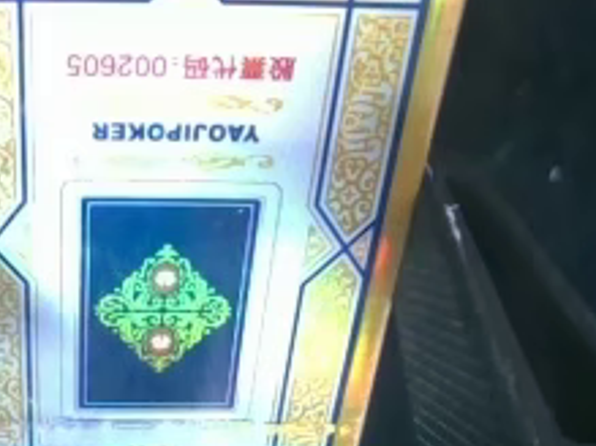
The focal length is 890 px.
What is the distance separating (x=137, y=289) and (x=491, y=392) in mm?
48

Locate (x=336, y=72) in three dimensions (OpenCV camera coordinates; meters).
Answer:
(0.004, -0.019, 0.112)

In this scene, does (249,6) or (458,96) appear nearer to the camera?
(249,6)

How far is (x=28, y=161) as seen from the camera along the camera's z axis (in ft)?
0.36

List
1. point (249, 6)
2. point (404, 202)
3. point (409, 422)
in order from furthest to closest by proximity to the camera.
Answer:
point (409, 422)
point (404, 202)
point (249, 6)

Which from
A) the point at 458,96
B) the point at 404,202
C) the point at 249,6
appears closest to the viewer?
the point at 249,6

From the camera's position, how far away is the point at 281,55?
109 millimetres

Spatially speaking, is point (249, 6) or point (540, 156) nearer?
point (249, 6)

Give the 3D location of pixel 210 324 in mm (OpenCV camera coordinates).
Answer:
(-13, 15, 129)

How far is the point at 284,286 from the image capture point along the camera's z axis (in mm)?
128

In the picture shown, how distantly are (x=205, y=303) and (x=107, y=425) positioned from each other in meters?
0.03

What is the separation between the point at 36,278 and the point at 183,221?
0.86 inches

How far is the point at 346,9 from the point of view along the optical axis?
0.11 m

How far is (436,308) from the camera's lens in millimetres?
120

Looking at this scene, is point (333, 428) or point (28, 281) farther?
point (333, 428)

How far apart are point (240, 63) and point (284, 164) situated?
1.5cm

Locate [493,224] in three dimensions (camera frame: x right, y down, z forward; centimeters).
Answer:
(2.4, 0.0, 12.1)

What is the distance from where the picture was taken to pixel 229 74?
0.357 feet

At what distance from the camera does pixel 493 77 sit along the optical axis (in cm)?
15.3

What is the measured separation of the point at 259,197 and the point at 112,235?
20mm

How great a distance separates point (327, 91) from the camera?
0.11m

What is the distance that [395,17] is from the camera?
11.0 cm
